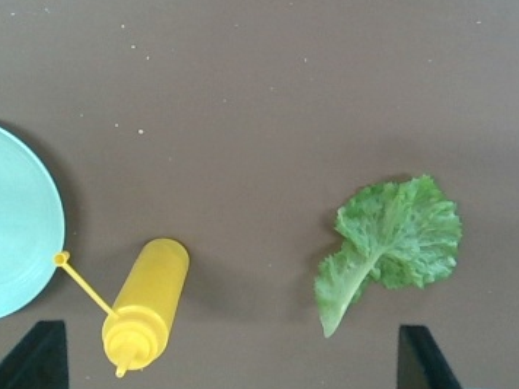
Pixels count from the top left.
Which side of the lettuce leaf, left or right in the image, would need padding to protect it from a sideways knock against the yellow squeeze bottle at (140, 318)?
a. right
b. left
b. left
To drag a cursor across this photo from the lettuce leaf to the yellow squeeze bottle at (140, 318), which way would you move the mouse, left or right?
a. right
b. left
b. left
Counting pixel rows from the top of the image, which of the yellow squeeze bottle at (140, 318) or the lettuce leaf has the lower row index?
a. the yellow squeeze bottle
b. the lettuce leaf
b. the lettuce leaf
If y increases upward from the bottom of the image, is the y of the yellow squeeze bottle at (140, 318) minus the y of the lettuce leaf positive or negative?
a. positive
b. negative
b. negative
